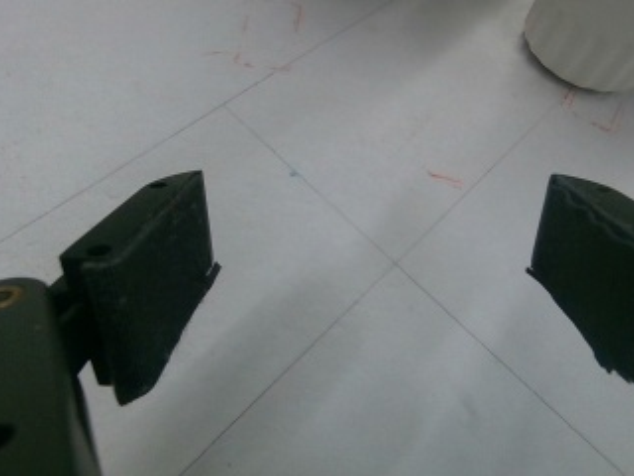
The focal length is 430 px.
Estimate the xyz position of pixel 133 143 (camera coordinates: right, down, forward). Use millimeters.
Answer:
(-67, -35, 162)

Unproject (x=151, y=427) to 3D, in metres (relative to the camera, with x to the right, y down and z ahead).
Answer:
(-0.045, 0.052, 0.120)

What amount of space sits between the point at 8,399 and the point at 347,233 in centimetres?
11.1

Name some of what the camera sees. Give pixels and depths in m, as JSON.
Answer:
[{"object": "tabletop", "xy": [341, 127], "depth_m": 0.171}]

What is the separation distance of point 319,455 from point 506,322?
2.86 inches

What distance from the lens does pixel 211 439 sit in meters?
0.120

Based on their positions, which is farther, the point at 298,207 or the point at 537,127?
the point at 537,127

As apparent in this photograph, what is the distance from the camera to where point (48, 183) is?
0.501 ft

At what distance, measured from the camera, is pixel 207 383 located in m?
0.126

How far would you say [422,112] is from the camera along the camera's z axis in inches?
6.97

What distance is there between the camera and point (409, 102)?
0.588 ft

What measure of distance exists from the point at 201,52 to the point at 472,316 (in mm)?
151

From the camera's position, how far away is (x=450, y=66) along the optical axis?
0.623 ft

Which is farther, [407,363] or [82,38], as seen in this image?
[82,38]

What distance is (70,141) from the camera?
0.527ft

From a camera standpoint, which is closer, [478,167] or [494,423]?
[494,423]

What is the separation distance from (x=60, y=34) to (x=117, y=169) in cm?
7.5

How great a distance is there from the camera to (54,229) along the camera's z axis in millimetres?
145
